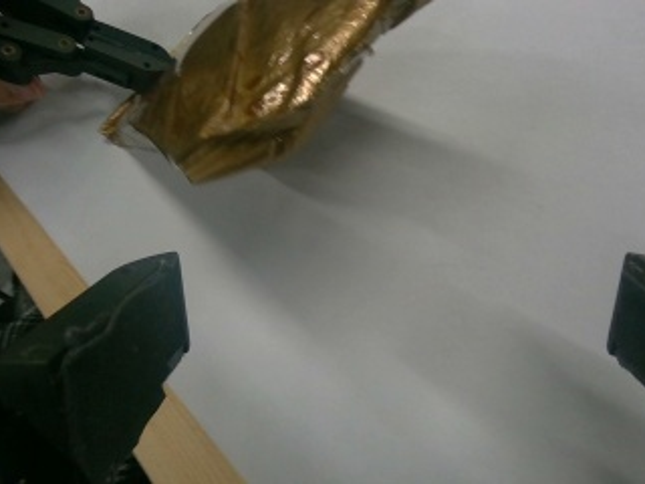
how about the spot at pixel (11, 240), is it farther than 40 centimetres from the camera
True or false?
False
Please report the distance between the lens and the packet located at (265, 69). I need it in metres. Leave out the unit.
0.121
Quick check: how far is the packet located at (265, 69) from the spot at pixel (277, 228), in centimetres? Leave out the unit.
7.0
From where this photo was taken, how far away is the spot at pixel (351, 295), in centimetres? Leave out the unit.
15.2
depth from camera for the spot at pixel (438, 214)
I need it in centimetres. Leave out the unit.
15.1
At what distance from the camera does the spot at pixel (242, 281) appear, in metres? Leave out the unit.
0.174
